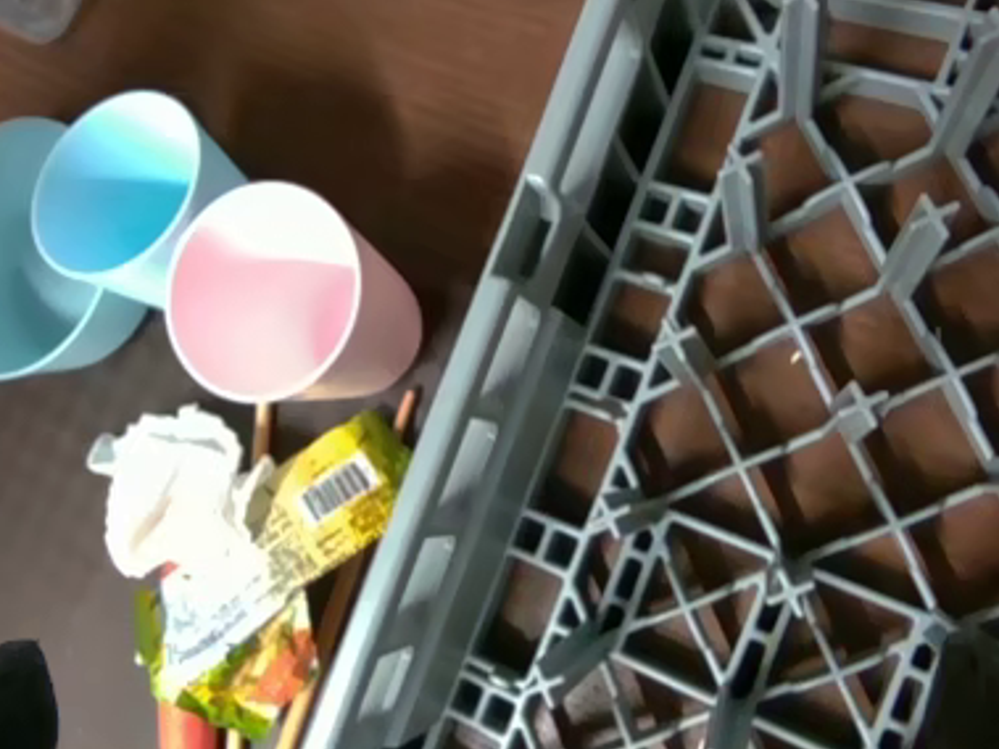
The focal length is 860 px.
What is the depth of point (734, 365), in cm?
32.0
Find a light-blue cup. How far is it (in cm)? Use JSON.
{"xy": [138, 167], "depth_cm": 34.3}
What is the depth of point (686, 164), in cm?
33.3
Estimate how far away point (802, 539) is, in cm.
30.6
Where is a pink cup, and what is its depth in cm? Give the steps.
Location: (296, 312)
Edge pixels: (170, 292), (409, 292)
Size in the image = 409 - 170 = 239 px
True size ≈ 8.5 cm
Distance = focal length * true size / size in the image = 860 * 8.5 / 239 = 30.6 cm
